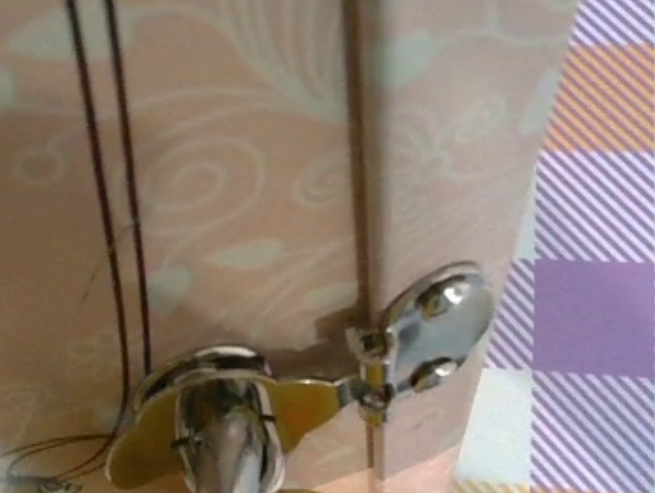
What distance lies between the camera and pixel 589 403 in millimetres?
595

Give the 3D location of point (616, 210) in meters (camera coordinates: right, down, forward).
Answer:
(0.225, -0.028, 0.613)

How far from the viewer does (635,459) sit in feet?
1.925

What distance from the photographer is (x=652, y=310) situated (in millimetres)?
601

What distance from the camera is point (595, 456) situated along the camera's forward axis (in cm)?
59.0

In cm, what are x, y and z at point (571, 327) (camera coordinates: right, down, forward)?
(18.8, 6.4, 60.4)

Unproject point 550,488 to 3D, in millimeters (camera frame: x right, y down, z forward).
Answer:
(169, 186, 590)

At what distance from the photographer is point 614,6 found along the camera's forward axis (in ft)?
2.081

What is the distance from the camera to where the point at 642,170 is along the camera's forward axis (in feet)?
2.019

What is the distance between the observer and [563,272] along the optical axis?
2.003 ft

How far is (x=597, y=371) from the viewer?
0.598 m

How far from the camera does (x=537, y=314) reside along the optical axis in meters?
0.608

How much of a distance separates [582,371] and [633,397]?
1.60 inches

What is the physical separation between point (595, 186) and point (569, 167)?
25 mm
